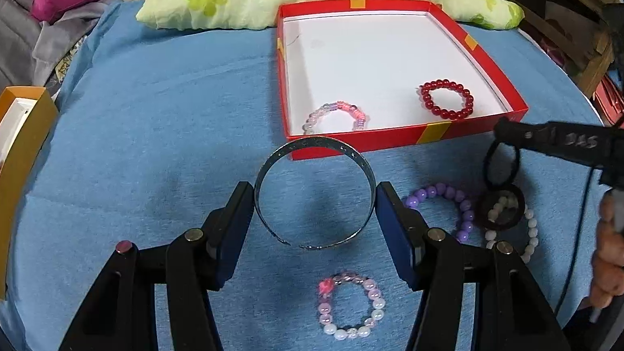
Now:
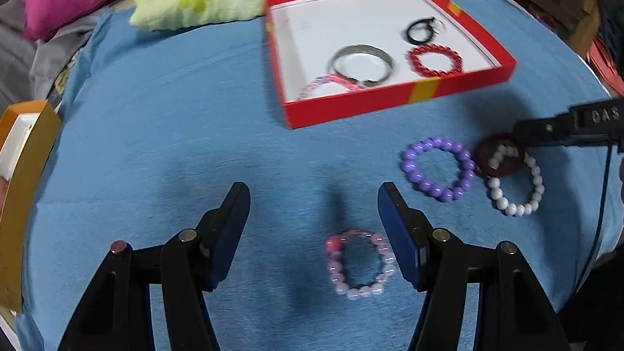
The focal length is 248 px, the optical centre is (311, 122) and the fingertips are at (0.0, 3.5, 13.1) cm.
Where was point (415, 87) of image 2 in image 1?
[425, 130]
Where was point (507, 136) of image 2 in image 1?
[509, 187]
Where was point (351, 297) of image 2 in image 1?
[338, 337]
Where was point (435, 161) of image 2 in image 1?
[436, 210]
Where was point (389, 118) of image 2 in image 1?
[395, 159]
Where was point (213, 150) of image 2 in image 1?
[209, 172]
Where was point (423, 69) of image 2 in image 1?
[434, 107]
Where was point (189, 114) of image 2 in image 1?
[188, 128]
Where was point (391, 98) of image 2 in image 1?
[399, 138]
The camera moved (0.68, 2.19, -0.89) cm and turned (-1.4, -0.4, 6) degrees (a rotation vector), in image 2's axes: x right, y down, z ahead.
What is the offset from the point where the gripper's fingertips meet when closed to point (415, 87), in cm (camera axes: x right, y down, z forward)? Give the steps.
Match in image 1: (425, 130)
Lens distortion: too large to triangulate
Depth by eye ≈ 20.1 cm
Right of the camera ≈ 9.0 cm
Down from the camera ≈ -3.1 cm
Offset = (right, down, depth) − fingertips = (9.0, -3.1, 20.1) − (0.0, 3.5, 13.1) = (9.0, -6.6, 7.0) cm
Would closing now pinch that exact spot? no
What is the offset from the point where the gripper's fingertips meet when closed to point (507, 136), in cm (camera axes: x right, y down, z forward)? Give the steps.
Match in image 1: (509, 187)
Lens distortion: too large to triangulate
Depth by eye ≈ 17.1 cm
Right of the camera ≈ 17.5 cm
Down from the camera ≈ 1.2 cm
Offset = (right, down, depth) − fingertips = (17.5, 1.2, 17.1) − (0.0, 3.5, 13.1) = (17.5, -2.3, 4.0) cm
Would closing now pinch that exact spot? no
